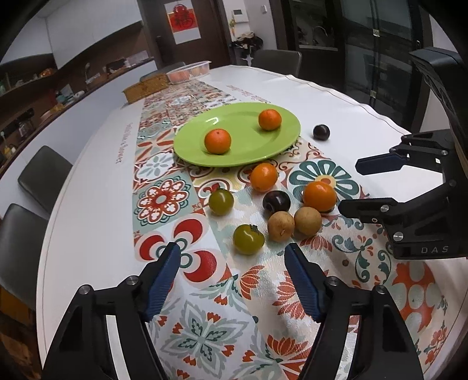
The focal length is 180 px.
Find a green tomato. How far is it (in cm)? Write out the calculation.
Location: (247, 239)
Edges: (238, 226), (257, 251)
Size in the image = √((257 - 238)² + (251 - 226)²) = 31 px
Physical size ≈ 2.7 cm
Depth = focal length · physical size / size in the image = 180 · 2.7 / 31 = 15.7 cm
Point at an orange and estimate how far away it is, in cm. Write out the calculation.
Location: (263, 176)
Edges: (253, 187), (274, 166)
Size in the image = √((274 - 253)² + (187 - 166)²) = 30 px
Physical size ≈ 3.5 cm
Depth = focal length · physical size / size in the image = 180 · 3.5 / 30 = 21.0 cm
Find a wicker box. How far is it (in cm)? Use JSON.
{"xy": [140, 90], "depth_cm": 76.8}
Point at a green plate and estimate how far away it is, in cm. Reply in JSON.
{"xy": [252, 144], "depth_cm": 27.3}
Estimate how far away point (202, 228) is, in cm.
19.5
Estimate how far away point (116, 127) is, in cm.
55.7
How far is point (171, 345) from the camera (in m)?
0.116
